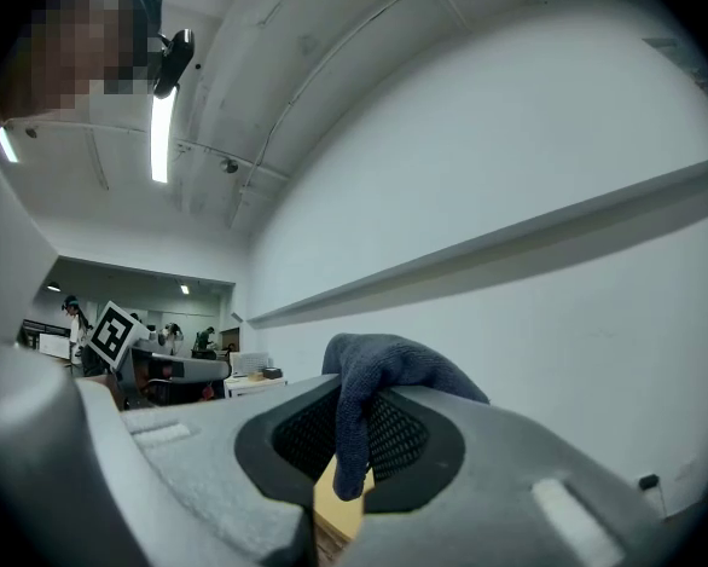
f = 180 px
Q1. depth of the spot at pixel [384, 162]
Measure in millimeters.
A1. 941 mm

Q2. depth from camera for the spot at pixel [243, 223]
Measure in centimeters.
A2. 284.0 cm

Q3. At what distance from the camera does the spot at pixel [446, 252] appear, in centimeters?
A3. 68.3 cm

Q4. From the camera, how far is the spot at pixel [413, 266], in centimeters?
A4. 82.5 cm

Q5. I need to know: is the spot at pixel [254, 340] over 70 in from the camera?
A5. yes

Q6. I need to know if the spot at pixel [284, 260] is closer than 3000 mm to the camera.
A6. yes

